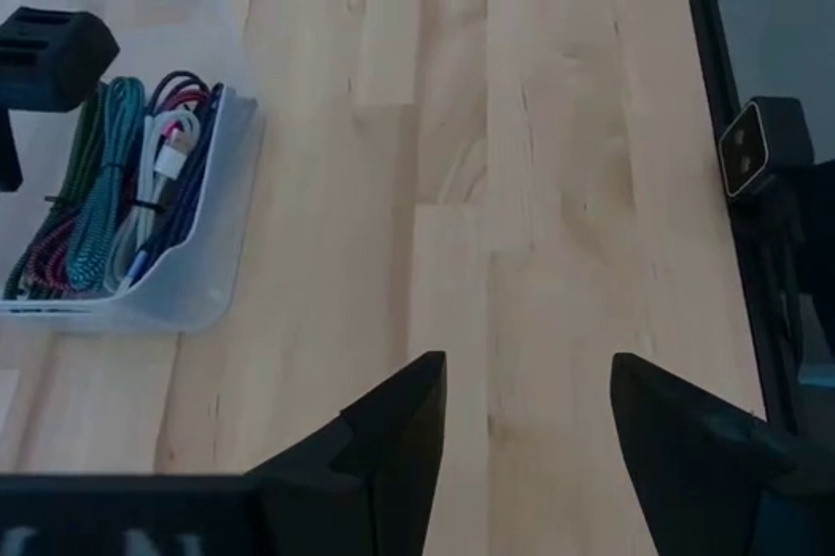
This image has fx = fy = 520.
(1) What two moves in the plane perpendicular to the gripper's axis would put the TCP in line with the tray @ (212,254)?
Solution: Left by 18.5 cm; down by 3.3 cm.
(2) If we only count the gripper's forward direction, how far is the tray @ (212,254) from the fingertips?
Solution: 21.3 cm.
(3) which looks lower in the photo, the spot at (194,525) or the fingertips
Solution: The spot at (194,525).
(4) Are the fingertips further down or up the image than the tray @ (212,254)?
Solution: Down.
